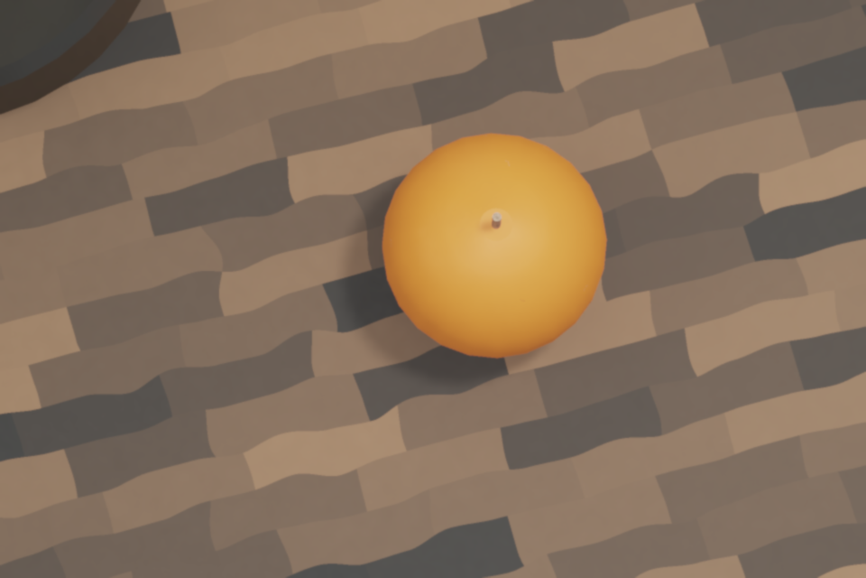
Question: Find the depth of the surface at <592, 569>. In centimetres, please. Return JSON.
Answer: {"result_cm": 83.5}

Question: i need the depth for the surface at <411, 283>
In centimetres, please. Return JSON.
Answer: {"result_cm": 80.4}

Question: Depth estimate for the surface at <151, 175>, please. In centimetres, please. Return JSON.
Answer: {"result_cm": 85.6}

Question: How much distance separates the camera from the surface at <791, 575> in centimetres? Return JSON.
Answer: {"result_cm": 83.5}

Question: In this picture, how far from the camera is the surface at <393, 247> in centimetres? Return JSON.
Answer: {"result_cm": 80.9}

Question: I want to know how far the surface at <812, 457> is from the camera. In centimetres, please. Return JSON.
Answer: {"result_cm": 84.1}

